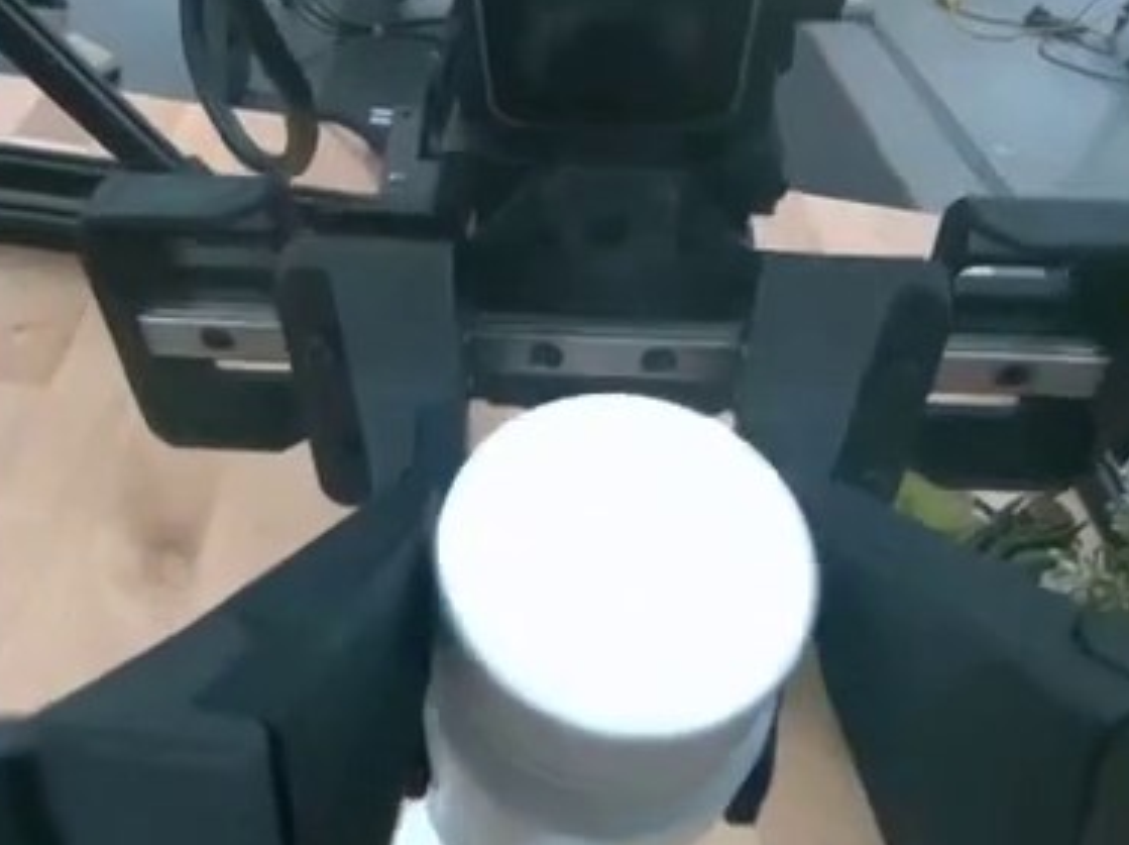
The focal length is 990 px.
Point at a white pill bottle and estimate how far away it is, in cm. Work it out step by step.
Pixel: (628, 561)
Endpoints: (437, 649), (775, 700)
Size in pixels = √((775 - 437)² + (700 - 649)²) = 342 px
Actual size ≈ 2.9 cm
Distance = focal length × actual size / size in pixels = 990 × 2.9 / 342 = 8.4 cm
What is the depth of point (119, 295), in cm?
17.3
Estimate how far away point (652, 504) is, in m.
0.091
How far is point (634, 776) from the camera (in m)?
0.083
